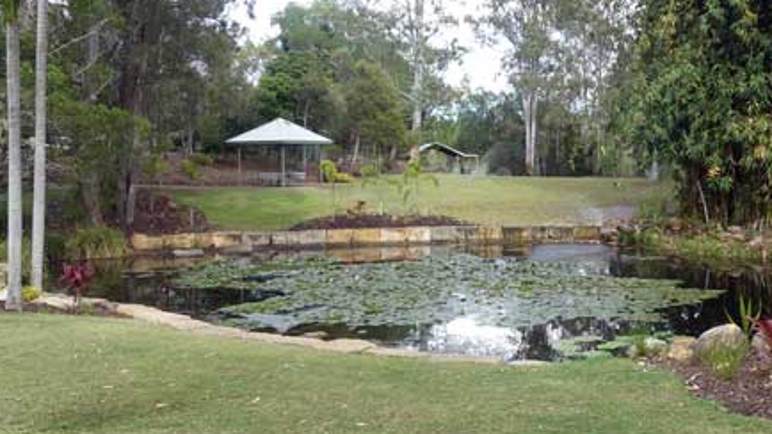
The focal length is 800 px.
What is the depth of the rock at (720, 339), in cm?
548.8
